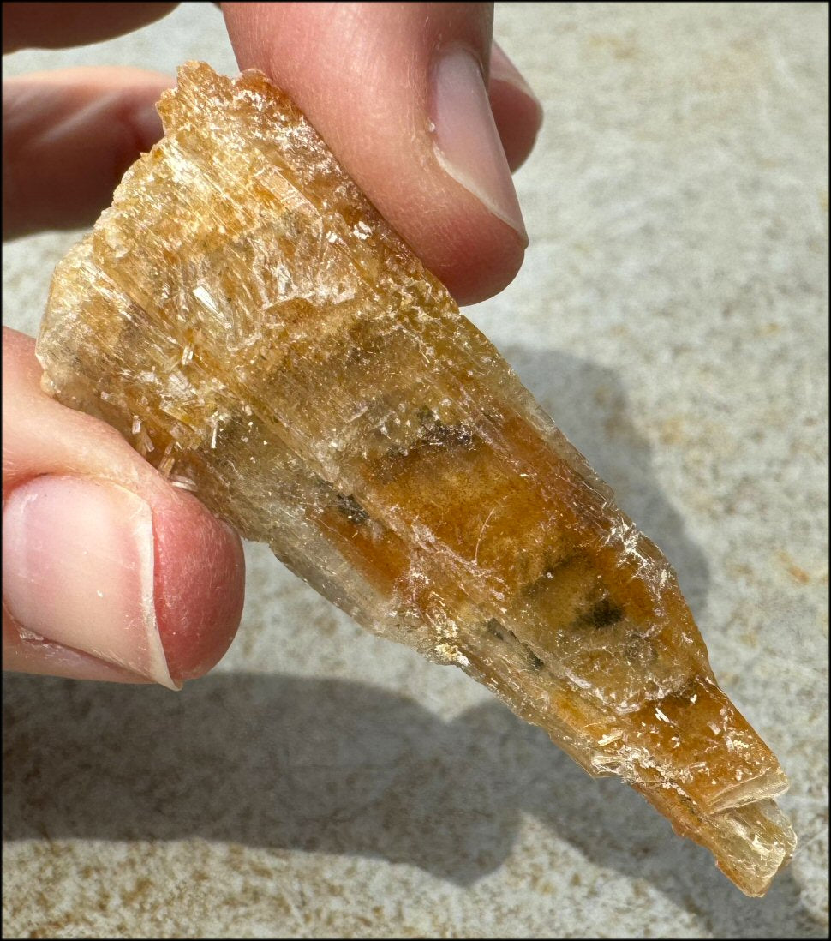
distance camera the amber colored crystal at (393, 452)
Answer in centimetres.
10.6
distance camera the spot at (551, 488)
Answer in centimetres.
10.7
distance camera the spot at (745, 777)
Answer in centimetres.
10.8
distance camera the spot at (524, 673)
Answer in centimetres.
10.9
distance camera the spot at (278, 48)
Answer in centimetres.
10.6
